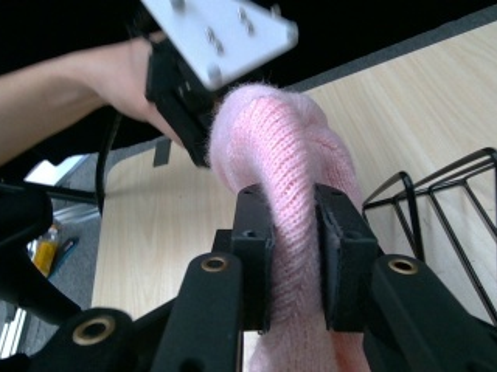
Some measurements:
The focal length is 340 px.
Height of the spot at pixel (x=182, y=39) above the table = 0.213 metres
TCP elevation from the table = 0.200 metres
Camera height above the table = 0.294 metres
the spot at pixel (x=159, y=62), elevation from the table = 0.192 metres
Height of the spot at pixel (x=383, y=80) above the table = 0.000 metres
